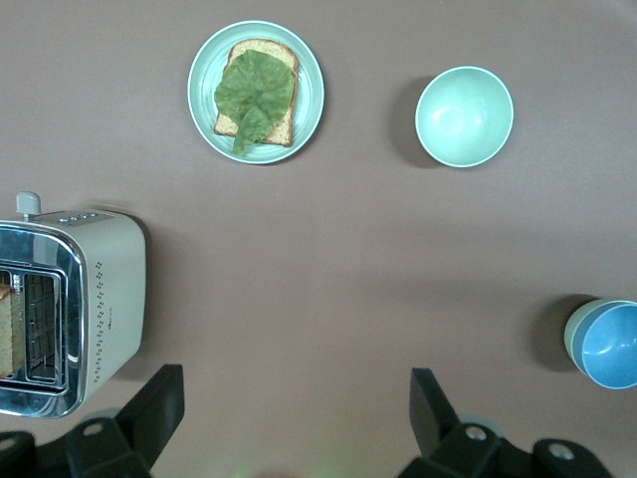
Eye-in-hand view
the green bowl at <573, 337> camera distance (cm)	58.8
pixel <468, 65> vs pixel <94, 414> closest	pixel <468, 65>
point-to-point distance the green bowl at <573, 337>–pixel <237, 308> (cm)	53.3
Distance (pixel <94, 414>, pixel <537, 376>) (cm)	78.0
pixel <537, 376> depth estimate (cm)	65.2
